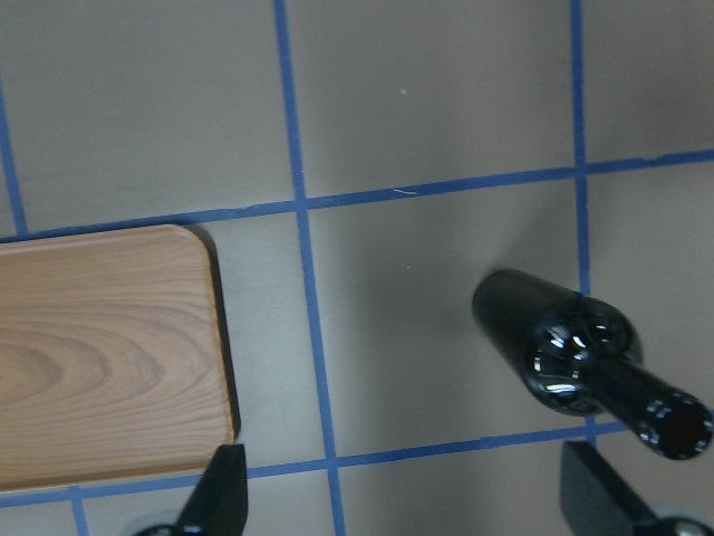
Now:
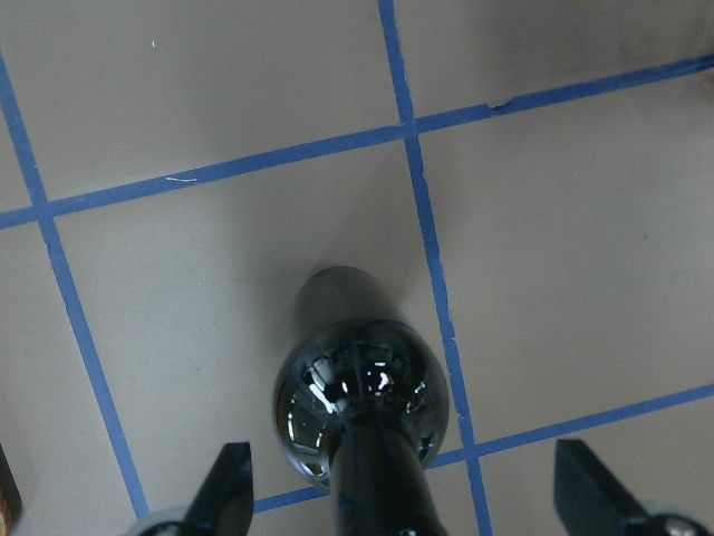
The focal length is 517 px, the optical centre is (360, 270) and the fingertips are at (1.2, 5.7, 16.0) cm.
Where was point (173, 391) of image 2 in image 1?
[369, 353]
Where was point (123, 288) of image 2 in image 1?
[347, 268]
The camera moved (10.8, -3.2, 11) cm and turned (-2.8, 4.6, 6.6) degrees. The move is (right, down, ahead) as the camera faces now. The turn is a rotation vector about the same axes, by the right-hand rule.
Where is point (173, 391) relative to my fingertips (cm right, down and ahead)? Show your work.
Match in image 1: (369, 353)
Lens distortion: small
With the camera's turn undone = (369, 353) rotated by (2.8, -4.6, -6.6) degrees = (336, 328)
Parallax in x = 336 − 173 = 163 px
Pixels from centre = 336 − 360 = -24 px
Depth = (focal length × move right − pixels from centre × move ahead) / parallax = (517 × 10.8 − (-24) × 11) / 163 = (5583.6 − (-264)) / 163 = 5847.6 / 163 = 35.9 cm
Right of the camera = (x − centre x) × depth / focal length = (173 − 360) × 35.9 / 517 = -13.0 cm
Down from the camera = (y − centre y) × depth / focal length = (391 − 270) × 35.9 / 517 = 8.4 cm
Offset = (right, down, depth) − fingertips = (-13.0, 8.4, 35.9) − (1.2, 5.7, 16.0) = (-14.2, 2.7, 19.9) cm
If I closed now, would that point be between the fingertips? no
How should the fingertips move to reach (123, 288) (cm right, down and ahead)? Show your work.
Match in image 1: (347, 268)
Lens distortion: small
With the camera's turn undone = (347, 268) rotated by (2.8, -4.6, -6.6) degrees = (304, 247)
Parallax in x = 304 − 123 = 181 px
Pixels from centre = 304 − 360 = -56 px
Depth = (focal length × move right − pixels from centre × move ahead) / parallax = (517 × 10.8 − (-56) × 11) / 181 = (5583.6 − (-616)) / 181 = 6199.6 / 181 = 34.3 cm
Right of the camera = (x − centre x) × depth / focal length = (123 − 360) × 34.3 / 517 = -15.7 cm
Down from the camera = (y − centre y) × depth / focal length = (288 − 270) × 34.3 / 517 = 1.2 cm
Offset = (right, down, depth) − fingertips = (-15.7, 1.2, 34.3) − (1.2, 5.7, 16.0) = (-16.9, -4.5, 18.3) cm
If I closed now, would that point be between the fingertips? no
